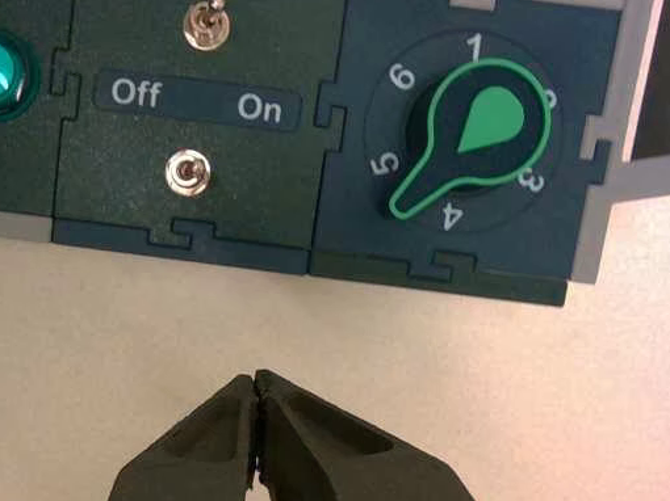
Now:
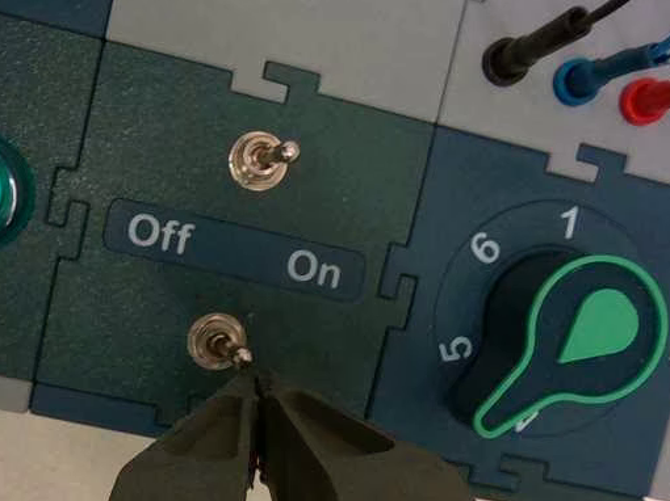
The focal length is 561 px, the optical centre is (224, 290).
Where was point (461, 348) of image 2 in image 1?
[389, 162]
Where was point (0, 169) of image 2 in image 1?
[12, 54]
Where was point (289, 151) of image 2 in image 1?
[230, 14]
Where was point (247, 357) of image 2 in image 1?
[213, 184]
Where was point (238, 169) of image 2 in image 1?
[191, 34]
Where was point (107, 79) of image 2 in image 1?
out of view
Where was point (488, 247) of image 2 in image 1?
[404, 75]
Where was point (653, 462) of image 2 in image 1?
[573, 248]
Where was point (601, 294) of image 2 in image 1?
[488, 92]
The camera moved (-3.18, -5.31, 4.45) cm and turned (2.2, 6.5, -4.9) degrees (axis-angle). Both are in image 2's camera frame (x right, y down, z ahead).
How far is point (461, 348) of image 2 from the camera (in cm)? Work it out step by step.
Same point in image 1: (389, 162)
Lens distortion: small
With the camera's turn undone = (389, 162) rotated by (-2.2, -6.5, 4.9) degrees = (330, 199)
Parallax in y = 199 - 348 = -149 px
Pixels from centre = 199 - 290 = -91 px
Depth = (focal length · move down - pixels from centre · move ahead) / parallax = (561 · (-5.31) - (-91) · 4.45) / (-149) = (-2978.91 - (-404.95)) / (-149) = -2573.96 / (-149) = 17.3 cm
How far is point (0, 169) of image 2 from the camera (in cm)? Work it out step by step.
Same point in image 1: (12, 54)
Lens distortion: small
With the camera's turn undone = (12, 54) rotated by (-2.2, -6.5, 4.9) degrees = (-39, 48)
Parallax in y = 48 - 169 = -121 px
Pixels from centre = 48 - 290 = -242 px
Depth = (focal length · move down - pixels from centre · move ahead) / parallax = (561 · (-5.31) - (-242) · 4.45) / (-121) = (-2978.91 - (-1076.9)) / (-121) = -1902.01 / (-121) = 15.7 cm
